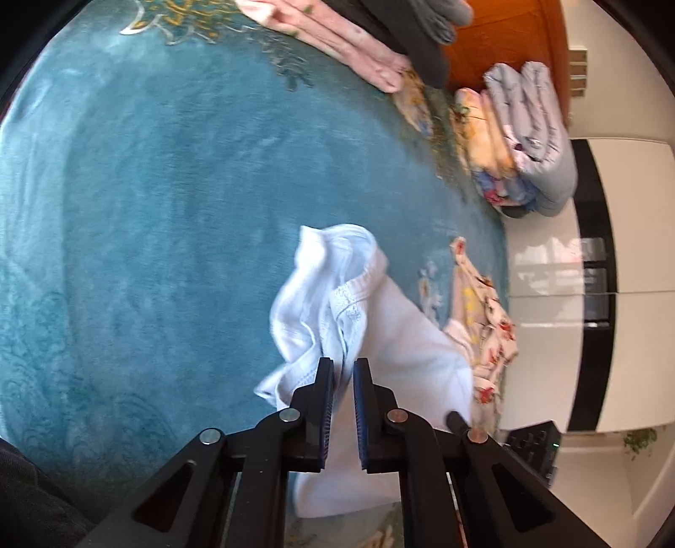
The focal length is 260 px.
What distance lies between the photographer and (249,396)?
150mm

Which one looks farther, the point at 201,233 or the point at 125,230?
the point at 201,233

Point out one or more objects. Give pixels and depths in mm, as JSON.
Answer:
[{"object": "blue carpet", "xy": [147, 210], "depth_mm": 104}]

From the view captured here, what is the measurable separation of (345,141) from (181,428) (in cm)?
28.5

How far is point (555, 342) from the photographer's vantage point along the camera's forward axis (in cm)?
119.3

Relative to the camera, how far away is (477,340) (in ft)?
1.281

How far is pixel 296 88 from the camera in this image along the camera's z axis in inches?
7.21

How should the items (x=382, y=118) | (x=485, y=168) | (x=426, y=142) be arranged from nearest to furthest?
(x=382, y=118)
(x=426, y=142)
(x=485, y=168)

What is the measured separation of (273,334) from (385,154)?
27.2 cm

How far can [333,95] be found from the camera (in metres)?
0.224

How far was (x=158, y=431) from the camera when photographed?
0.101 metres

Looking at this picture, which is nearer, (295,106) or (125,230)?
(125,230)

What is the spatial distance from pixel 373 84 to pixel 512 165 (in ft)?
1.987

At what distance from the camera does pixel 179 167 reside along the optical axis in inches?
4.52

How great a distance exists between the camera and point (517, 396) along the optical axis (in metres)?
1.348

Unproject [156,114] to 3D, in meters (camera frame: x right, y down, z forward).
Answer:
(-0.112, -0.110, 0.096)

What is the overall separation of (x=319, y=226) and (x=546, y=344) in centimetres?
171.5

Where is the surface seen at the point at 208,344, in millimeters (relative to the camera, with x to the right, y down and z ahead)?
(-76, 28, 132)
